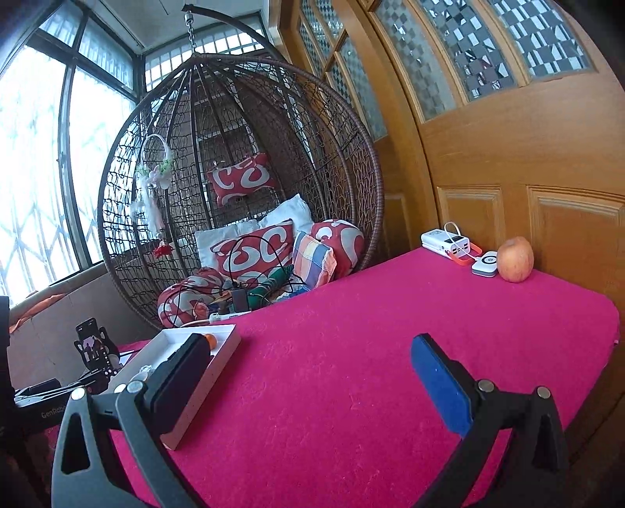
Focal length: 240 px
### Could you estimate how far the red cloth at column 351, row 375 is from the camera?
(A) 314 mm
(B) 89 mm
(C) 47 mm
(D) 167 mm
A

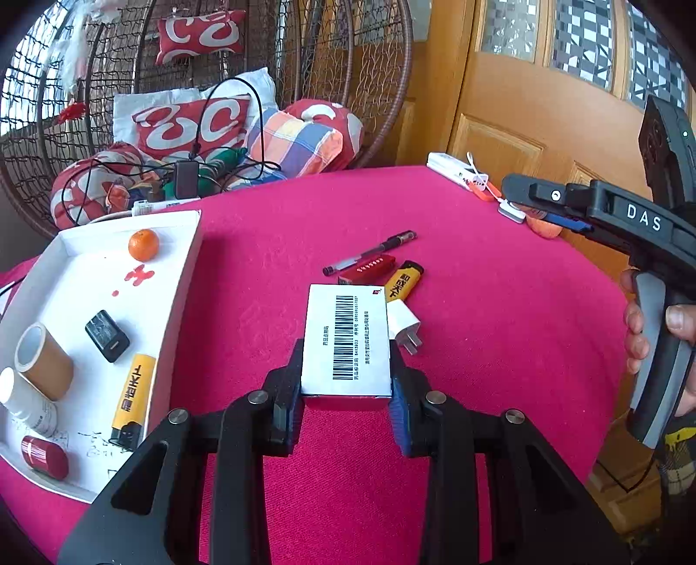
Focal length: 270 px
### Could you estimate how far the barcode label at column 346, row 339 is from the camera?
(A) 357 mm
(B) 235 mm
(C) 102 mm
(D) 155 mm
C

